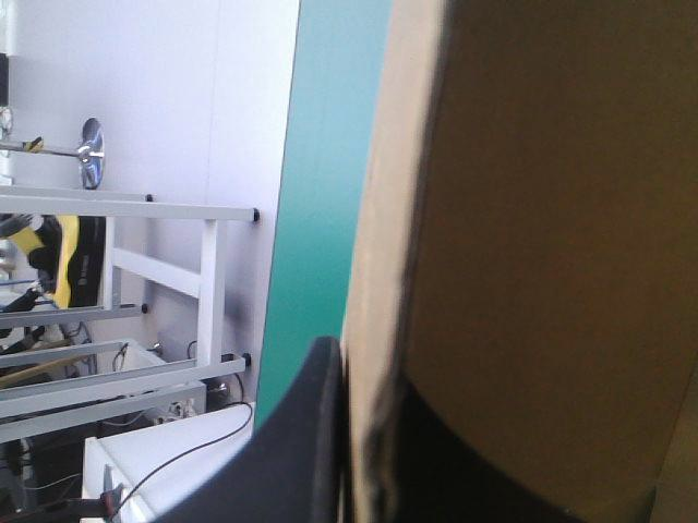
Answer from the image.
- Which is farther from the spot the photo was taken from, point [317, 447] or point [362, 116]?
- Point [362, 116].
